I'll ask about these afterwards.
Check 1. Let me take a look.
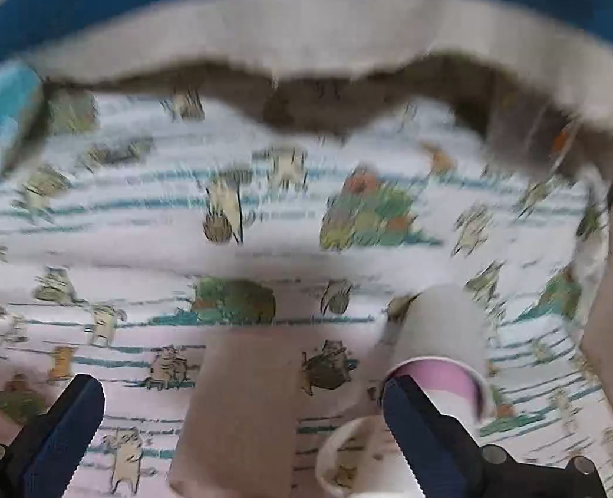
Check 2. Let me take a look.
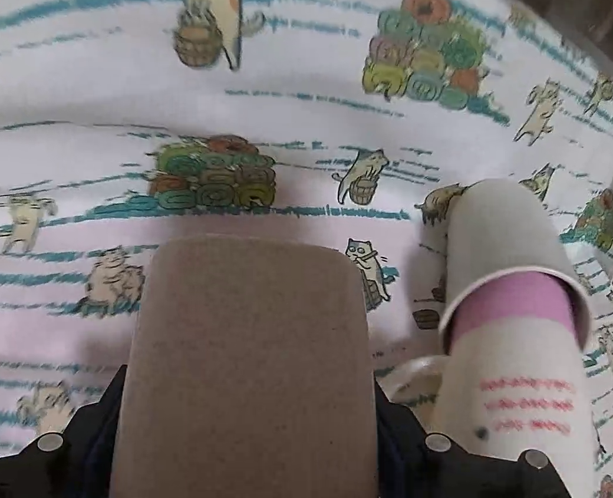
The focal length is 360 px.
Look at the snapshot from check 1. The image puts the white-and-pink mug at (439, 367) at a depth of 21.5 centimeters.
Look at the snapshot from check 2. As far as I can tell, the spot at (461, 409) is 11.7 centimeters from the camera.
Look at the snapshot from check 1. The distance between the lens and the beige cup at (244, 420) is 18.1 centimeters.
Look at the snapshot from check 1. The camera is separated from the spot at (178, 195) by 21.7 centimeters.
